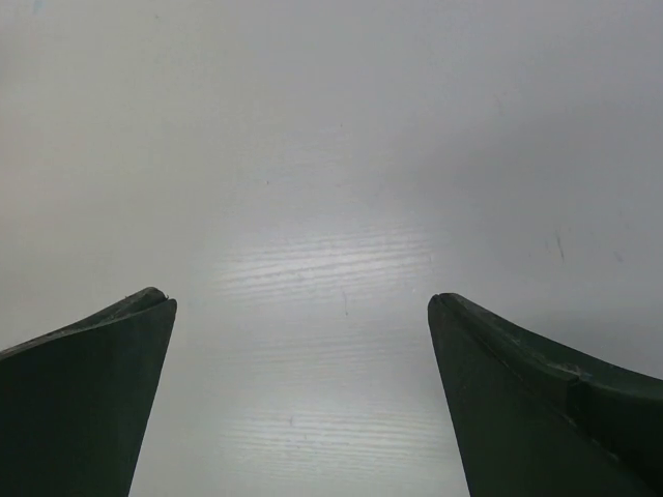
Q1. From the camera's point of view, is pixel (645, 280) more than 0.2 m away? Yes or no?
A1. yes

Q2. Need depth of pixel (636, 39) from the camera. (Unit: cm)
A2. about 31.7 cm

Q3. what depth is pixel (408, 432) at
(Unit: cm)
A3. about 33.3 cm

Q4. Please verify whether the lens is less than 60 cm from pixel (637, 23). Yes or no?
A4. yes

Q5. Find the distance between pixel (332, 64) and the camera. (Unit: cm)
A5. about 37.4 cm

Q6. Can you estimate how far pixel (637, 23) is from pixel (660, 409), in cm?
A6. about 35.9 cm

